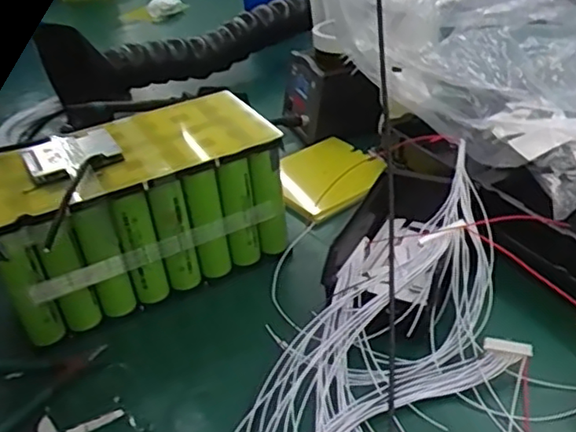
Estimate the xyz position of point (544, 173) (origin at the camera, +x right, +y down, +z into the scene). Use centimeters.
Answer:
(26.0, -4.3, 61.1)

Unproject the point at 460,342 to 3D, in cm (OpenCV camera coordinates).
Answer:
(14.8, 10.9, 52.0)

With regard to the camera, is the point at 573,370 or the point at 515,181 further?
the point at 515,181

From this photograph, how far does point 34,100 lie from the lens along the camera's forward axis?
1037mm

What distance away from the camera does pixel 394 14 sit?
69.3 cm

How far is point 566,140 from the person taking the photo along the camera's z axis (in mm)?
609

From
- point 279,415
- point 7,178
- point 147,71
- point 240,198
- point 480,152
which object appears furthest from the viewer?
point 147,71

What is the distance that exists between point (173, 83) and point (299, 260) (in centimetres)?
46.7

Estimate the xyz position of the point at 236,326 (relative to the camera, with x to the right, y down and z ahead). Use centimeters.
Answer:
(-4.8, 10.2, 57.1)

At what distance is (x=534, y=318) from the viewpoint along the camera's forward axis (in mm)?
523

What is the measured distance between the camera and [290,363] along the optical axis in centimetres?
52.0

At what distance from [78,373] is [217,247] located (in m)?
0.167

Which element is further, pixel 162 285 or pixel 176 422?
pixel 162 285

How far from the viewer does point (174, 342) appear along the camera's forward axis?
56.8 cm

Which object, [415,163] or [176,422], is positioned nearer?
[176,422]

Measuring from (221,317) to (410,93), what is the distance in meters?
0.336

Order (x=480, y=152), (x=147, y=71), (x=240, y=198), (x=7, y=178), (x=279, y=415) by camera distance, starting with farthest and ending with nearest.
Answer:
(x=147, y=71)
(x=480, y=152)
(x=240, y=198)
(x=7, y=178)
(x=279, y=415)

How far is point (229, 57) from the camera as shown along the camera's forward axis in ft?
3.552

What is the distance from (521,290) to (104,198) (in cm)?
37.2

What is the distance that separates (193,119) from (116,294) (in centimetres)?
18.6

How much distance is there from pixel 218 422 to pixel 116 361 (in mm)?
122

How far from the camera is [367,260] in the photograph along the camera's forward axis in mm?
612

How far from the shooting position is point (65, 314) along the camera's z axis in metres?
0.568
